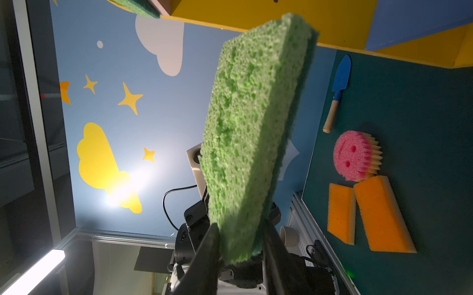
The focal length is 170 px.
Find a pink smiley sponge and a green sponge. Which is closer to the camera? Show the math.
Pink smiley sponge: at (357, 153), depth ≈ 35.0 cm
Green sponge: at (266, 57), depth ≈ 7.2 cm
Depths: 7.2 < 35.0
Answer: green sponge
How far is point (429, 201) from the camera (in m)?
0.249
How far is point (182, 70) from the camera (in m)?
0.594
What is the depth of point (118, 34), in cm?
56.3
